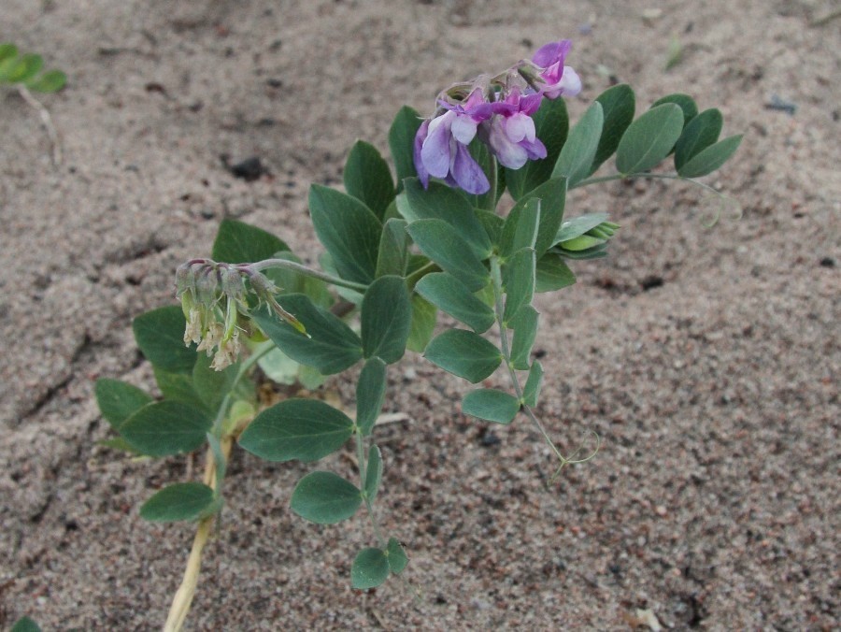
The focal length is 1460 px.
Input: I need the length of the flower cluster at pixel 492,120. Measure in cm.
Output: 6.0 cm
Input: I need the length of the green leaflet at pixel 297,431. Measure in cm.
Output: 3.6 cm
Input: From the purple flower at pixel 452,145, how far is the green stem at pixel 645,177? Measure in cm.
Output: 7.5 cm
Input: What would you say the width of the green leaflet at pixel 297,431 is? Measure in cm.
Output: 1.9 cm
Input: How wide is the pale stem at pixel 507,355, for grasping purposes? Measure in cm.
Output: 0.2 cm
